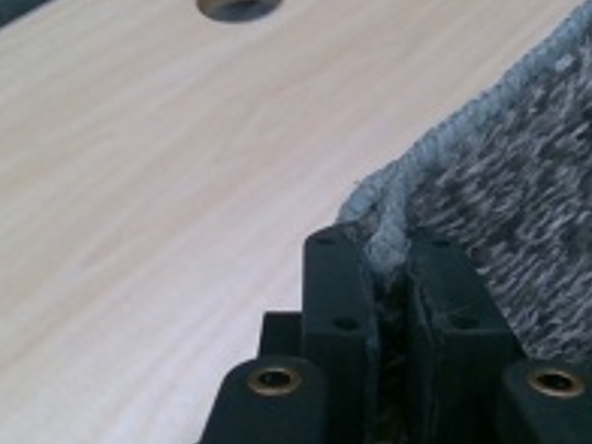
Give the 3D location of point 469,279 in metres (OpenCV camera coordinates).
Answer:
(0.024, 0.008, 0.088)

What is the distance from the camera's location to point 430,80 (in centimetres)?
32.4

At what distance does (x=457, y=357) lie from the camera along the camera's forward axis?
0.248ft

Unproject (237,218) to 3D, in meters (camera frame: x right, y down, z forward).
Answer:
(-0.024, -0.001, 0.276)

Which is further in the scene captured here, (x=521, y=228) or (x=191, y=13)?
(x=191, y=13)

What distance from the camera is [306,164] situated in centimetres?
29.3

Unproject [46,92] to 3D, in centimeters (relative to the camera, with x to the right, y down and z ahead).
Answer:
(-12.5, -6.5, 33.8)

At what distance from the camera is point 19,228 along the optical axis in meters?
0.281

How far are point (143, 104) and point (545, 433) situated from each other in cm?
29.3

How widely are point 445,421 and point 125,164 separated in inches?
9.76

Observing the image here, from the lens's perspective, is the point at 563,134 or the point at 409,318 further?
the point at 563,134

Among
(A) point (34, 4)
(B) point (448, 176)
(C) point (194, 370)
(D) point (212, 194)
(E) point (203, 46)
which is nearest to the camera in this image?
(B) point (448, 176)

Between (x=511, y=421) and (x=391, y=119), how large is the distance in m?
0.252

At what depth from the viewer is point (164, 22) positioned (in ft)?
1.212

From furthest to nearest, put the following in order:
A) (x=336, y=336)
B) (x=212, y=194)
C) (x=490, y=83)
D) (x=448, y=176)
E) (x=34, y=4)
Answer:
(x=34, y=4)
(x=490, y=83)
(x=212, y=194)
(x=448, y=176)
(x=336, y=336)

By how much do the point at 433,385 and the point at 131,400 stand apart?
0.173 m

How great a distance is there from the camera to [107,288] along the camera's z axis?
25.8 centimetres

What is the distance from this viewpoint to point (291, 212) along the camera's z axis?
27.6 centimetres

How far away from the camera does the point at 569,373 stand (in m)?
0.071

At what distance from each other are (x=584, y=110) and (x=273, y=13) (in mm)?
278

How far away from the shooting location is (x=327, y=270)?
9.4cm
